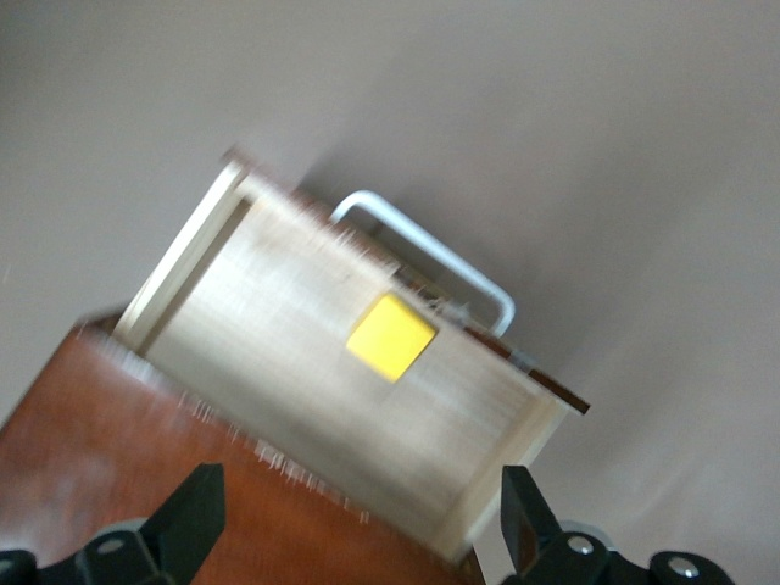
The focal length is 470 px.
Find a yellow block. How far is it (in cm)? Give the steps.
Location: (391, 334)
Endpoints: (368, 364), (412, 309)
Span in the image = √((412 − 368)² + (364 − 309)²) = 70 px
True span ≈ 5.7 cm
Depth = focal length × true span / span in the image = 470 × 5.7 / 70 = 38.3 cm
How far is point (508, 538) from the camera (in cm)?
13.9
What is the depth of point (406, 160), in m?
0.50
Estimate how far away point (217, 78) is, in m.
0.48
